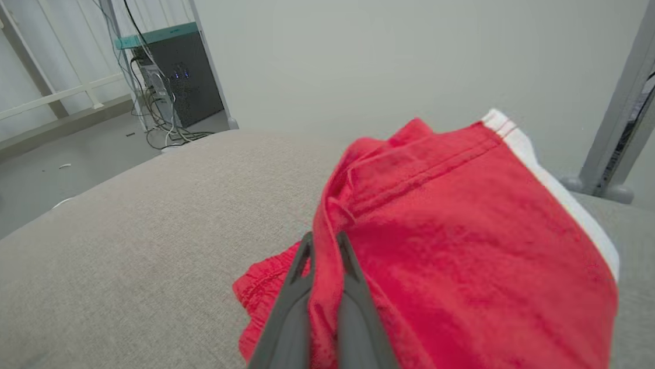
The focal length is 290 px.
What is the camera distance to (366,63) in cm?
64.9

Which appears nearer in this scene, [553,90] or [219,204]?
[219,204]

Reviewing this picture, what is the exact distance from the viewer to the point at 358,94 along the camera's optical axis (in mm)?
696

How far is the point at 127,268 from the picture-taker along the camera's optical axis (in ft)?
0.93

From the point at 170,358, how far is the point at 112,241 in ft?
0.73

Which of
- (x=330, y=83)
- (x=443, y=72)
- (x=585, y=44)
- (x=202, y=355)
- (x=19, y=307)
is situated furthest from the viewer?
(x=330, y=83)

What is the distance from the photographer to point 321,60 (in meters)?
0.71

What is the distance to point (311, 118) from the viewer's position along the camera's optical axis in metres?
0.81

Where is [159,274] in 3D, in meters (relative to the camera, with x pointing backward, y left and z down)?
(-0.265, 0.161, 0.086)

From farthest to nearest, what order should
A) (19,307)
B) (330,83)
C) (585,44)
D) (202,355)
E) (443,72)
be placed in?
(330,83)
(443,72)
(585,44)
(19,307)
(202,355)

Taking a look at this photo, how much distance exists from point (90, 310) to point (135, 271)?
0.05 metres

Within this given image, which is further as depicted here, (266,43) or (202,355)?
(266,43)

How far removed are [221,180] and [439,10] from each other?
1.522 feet

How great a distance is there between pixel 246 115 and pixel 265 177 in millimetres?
588

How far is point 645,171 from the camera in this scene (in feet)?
1.46

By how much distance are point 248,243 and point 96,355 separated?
146mm

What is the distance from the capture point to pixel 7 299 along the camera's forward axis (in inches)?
10.74

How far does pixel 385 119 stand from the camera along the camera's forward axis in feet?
2.24

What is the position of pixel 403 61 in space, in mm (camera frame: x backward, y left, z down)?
(-599, -151, -244)

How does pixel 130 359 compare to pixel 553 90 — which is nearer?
pixel 130 359

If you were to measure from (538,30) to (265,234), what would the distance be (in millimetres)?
503

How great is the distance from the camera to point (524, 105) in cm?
50.7

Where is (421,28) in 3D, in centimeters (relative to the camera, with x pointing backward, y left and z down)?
(-55.4, -17.0, -28.2)
